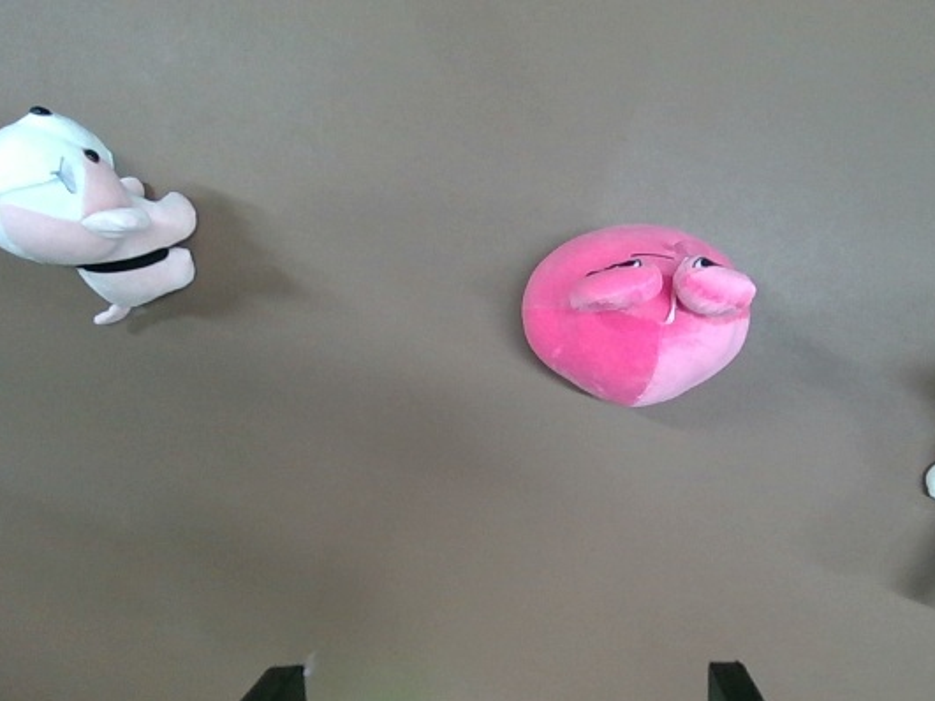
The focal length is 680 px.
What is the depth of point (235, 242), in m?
0.660
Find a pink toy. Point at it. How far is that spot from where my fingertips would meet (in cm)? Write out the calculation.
Where the fingertips would meet: pixel (508, 673), depth: about 16.4 cm
Pink toy: pixel (633, 309), depth: about 49.9 cm
Forward = object depth - fingertip depth = 49.9 - 16.4 = 33.5 cm
Right of the fingertips: about 6.9 cm
Down from the fingertips: about -14.5 cm
Distance = sqrt(forward^2 + right^2 + down^2) = sqrt(33.5^2 + 6.9^2 + (-14.5)^2) = 37.1 cm
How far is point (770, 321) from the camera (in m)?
0.643
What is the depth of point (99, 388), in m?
0.696
